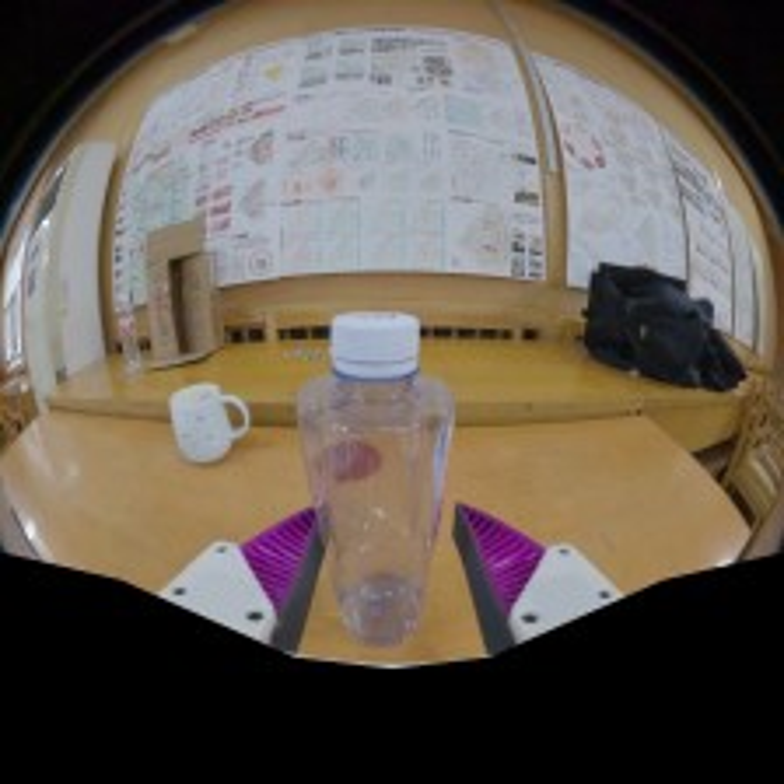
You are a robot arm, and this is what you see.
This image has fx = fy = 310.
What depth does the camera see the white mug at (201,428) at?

About 35.4 cm from the camera.

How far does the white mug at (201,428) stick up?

It's 9.7 cm tall.

